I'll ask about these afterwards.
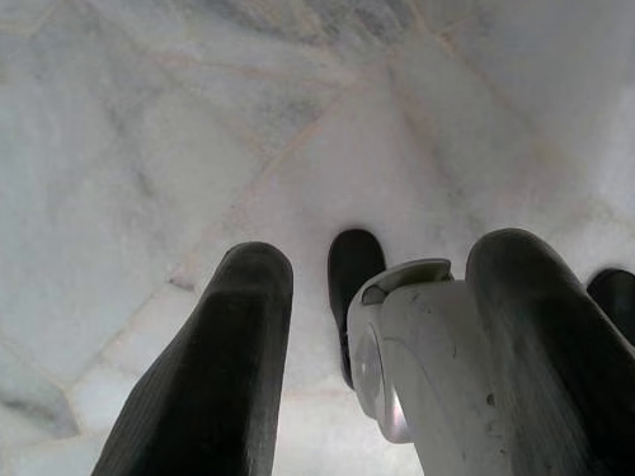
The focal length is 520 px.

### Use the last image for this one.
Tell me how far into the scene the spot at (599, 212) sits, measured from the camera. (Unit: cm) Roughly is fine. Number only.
63

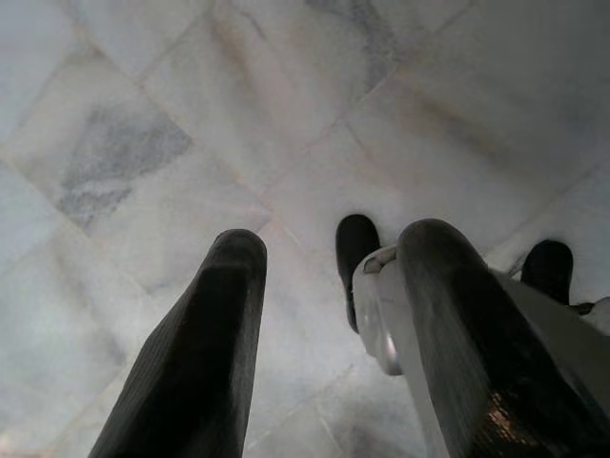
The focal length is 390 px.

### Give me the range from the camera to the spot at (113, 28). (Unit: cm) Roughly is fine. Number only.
64

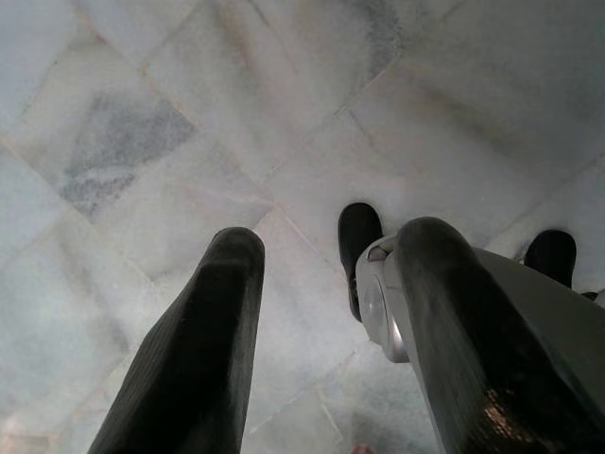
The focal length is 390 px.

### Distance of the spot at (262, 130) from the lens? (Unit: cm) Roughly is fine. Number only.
63

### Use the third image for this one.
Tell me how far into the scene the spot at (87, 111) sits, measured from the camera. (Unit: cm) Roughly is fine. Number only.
64

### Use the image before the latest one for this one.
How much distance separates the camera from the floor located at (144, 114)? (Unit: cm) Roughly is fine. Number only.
64

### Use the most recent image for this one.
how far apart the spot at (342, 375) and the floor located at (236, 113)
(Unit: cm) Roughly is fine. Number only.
47

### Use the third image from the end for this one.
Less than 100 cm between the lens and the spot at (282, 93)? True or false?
True.

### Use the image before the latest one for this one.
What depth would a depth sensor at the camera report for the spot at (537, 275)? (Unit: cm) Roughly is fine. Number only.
61

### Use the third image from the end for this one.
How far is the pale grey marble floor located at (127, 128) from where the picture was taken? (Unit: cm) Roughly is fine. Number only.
64

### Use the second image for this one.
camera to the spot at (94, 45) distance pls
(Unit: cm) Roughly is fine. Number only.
65

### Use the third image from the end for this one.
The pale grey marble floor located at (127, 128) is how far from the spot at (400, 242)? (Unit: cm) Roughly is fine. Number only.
36

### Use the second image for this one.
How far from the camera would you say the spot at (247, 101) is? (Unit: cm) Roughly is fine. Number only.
64

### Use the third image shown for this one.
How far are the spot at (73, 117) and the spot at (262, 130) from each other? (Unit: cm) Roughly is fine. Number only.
32

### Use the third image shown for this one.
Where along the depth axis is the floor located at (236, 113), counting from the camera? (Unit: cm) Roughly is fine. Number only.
63

